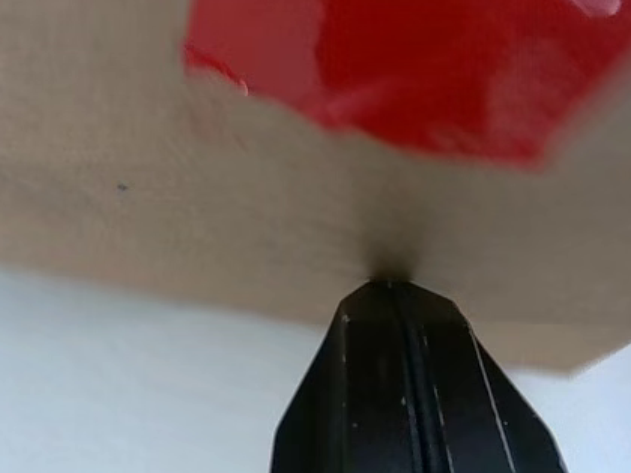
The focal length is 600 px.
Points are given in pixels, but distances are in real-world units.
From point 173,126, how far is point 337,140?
0.02 meters

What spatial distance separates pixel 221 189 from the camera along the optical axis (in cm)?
7.4

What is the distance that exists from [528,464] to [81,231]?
0.07 metres

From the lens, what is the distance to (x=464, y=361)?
0.221 feet

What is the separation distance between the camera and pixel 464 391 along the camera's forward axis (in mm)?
65

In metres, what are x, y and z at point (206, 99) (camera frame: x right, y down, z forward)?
(-0.011, -0.014, 0.062)

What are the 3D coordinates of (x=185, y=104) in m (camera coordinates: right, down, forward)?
(-0.013, -0.014, 0.062)

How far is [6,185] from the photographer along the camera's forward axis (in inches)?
3.01

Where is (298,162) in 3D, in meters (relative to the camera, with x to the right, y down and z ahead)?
(-0.002, -0.008, 0.068)

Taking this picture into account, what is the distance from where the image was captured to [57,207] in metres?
0.08

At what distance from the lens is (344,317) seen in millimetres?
72

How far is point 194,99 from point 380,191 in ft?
0.08

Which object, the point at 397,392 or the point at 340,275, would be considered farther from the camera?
the point at 340,275

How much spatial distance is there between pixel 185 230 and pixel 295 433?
0.106 ft

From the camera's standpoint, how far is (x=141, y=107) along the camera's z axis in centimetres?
6.3

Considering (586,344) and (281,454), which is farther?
(586,344)

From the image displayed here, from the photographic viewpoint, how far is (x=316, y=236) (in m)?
0.08

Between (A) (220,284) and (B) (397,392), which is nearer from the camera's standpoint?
(B) (397,392)

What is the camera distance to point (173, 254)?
0.09m

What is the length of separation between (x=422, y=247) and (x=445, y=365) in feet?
0.06
